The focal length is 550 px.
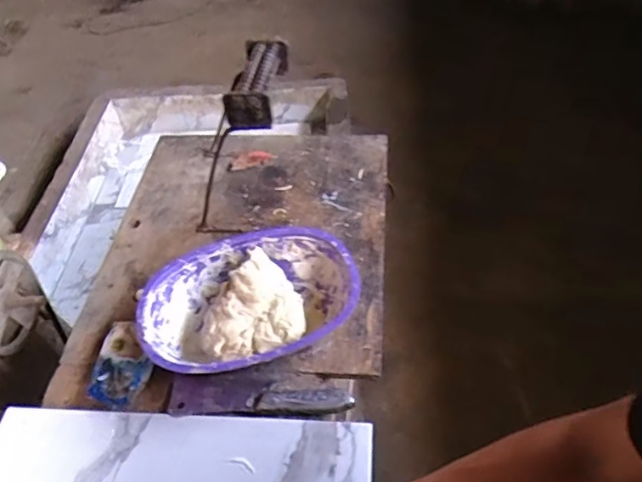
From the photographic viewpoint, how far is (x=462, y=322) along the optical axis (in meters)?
2.006

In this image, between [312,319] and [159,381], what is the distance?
0.765ft

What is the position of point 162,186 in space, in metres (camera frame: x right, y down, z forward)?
(-0.306, -0.106, 1.070)

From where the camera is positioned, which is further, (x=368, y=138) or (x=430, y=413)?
(x=430, y=413)

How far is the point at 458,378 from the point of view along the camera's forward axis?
5.497 ft

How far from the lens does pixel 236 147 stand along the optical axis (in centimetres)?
110.7

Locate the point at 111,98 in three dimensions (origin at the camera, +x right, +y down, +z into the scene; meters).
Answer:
(-0.918, -0.628, 2.432)

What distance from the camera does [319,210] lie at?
987 millimetres

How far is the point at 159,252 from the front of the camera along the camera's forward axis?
0.963 meters

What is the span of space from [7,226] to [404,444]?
166.2 cm

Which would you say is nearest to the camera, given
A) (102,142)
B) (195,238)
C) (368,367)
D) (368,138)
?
(368,367)

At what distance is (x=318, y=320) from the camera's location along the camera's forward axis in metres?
0.825

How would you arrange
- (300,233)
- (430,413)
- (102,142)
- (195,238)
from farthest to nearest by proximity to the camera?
(102,142) > (430,413) > (195,238) > (300,233)

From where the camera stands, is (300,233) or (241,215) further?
(241,215)

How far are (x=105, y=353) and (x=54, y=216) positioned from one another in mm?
1488

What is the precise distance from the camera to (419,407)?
1629mm

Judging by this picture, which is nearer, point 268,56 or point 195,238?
point 268,56

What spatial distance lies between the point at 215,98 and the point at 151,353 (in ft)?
6.461

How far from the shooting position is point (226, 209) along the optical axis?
1.001 metres

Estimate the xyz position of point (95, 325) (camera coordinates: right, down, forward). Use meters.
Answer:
(-0.352, 0.132, 0.865)

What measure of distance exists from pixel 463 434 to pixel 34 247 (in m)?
1.606

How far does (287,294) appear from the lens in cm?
80.7

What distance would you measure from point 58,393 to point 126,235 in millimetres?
303
